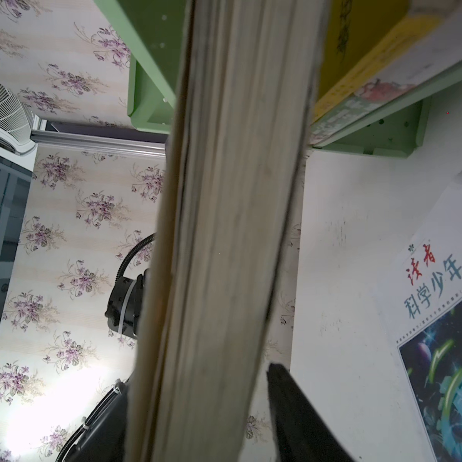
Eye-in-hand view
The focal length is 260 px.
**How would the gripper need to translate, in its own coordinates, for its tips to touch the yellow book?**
6.6 centimetres to the right, 10.7 centimetres up and 6.0 centimetres forward from the fingertips.

